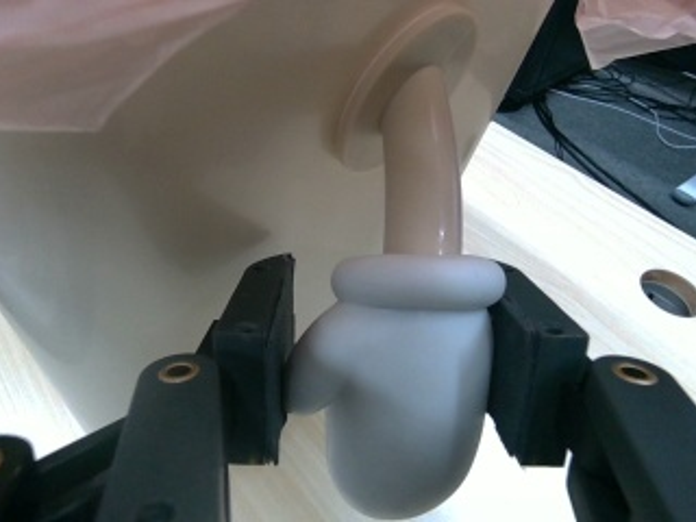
Operator: Looking at this photo, what's the depth of pixel <114, 431> (centimeters)?
Robot: 6.8 centimeters
Operator: Pixel <660, 75> closer than 300 centimeters to the lens?
Robot: yes
Operator: Is pixel <259, 183> farther from the camera than pixel <386, 499>, or is it the other way around?
Robot: pixel <259, 183>
Operator: Hey, which is nearer the camera, pixel <440, 75> or pixel <401, 399>?
Robot: pixel <401, 399>
Operator: Guess how far pixel <233, 438> is from the lens. Give it in centimeters.
Robot: 7.8 centimeters
Operator: Quick check: how far is pixel <440, 75> from pixel <114, 431> (centimeters)?
Robot: 11.8 centimeters
